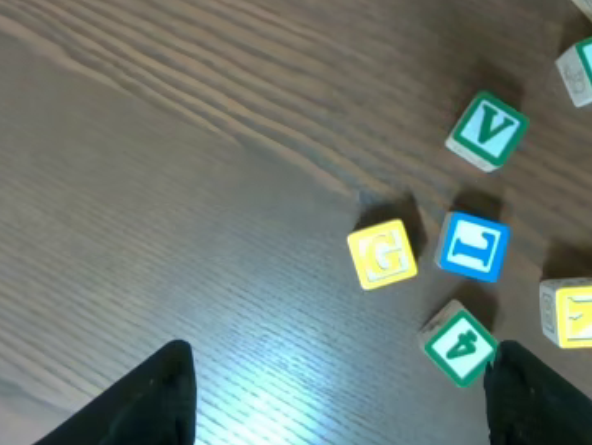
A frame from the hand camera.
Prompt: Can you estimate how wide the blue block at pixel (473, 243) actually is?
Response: Looks like 32 mm.

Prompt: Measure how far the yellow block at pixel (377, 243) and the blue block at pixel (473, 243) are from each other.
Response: Approximately 48 mm.

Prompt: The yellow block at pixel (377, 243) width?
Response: About 29 mm across.

